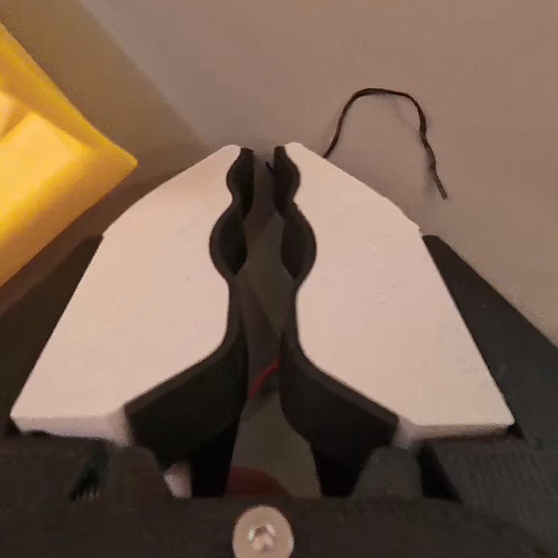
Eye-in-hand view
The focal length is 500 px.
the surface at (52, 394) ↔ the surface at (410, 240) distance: 6.4 centimeters.
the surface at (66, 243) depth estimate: 14.4 centimeters.
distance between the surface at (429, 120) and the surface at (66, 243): 11.2 centimeters.
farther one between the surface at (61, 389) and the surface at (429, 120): The surface at (429, 120).
